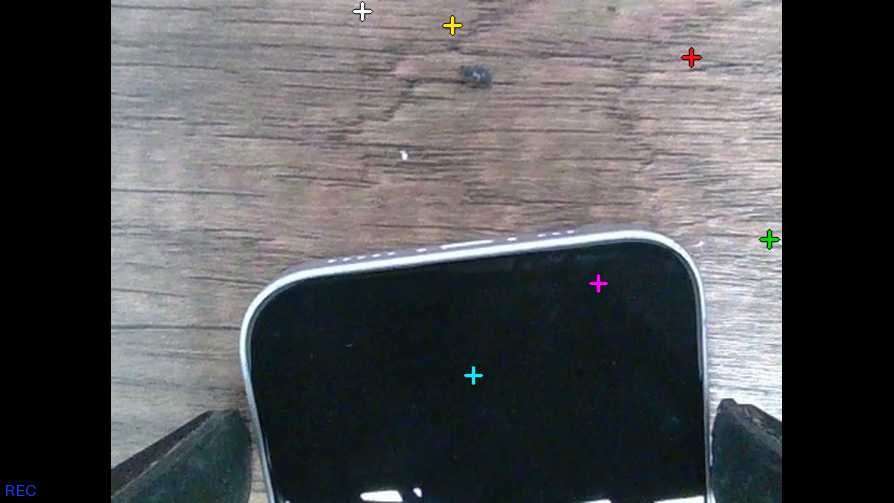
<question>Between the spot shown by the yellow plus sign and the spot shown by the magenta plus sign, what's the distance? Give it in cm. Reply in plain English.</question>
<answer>Straight line: 4.4 centimeters.</answer>
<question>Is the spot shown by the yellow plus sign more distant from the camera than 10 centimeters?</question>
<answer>no</answer>
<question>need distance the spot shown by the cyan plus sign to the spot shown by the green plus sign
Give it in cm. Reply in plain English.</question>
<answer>I'd say 5.3 centimeters.</answer>
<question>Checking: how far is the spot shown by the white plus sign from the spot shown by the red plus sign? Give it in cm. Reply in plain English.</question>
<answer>I get 5.0 centimeters.</answer>
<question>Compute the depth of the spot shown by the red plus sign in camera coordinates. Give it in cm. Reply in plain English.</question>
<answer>8.6 centimeters.</answer>
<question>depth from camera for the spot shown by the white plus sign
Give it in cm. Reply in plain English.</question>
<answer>Around 8.5 centimeters.</answer>
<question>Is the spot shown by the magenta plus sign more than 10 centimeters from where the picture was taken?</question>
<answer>no</answer>
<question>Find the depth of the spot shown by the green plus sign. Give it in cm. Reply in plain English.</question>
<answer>9.2 centimeters.</answer>
